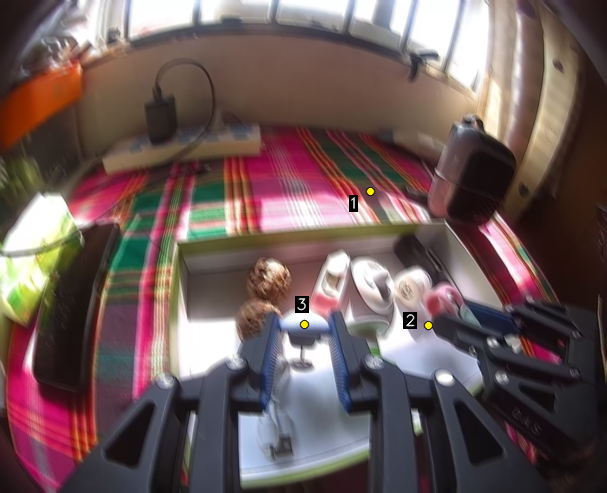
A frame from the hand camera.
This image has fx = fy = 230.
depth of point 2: 6.5 inches
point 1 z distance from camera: 11.0 inches
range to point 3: 4.2 inches
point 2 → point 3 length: 4.7 inches
